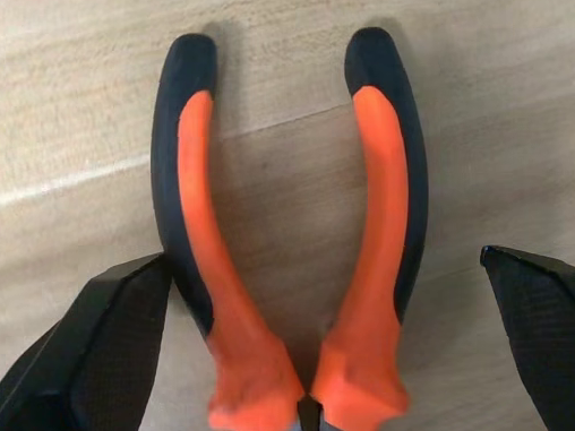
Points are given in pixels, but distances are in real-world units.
**how far away is pixel x=161, y=137 from pixel x=334, y=293**
About 5.4 centimeters

**how far away is pixel x=239, y=160 from pixel x=243, y=94**
About 1.6 centimeters

**how far away is pixel x=109, y=224 from pixel x=558, y=95**
About 11.9 centimeters

**Give the depth of pixel x=161, y=137 relative to the camera.**
About 9.8 centimeters

**From this vantage point, how far off is pixel x=243, y=94?**
About 11.1 centimeters

**What depth does the camera see pixel x=109, y=224 at?**
About 10.7 centimeters

**Do you think pixel x=558, y=95 or pixel x=199, y=205 is closer to the camera?**
Pixel x=199, y=205

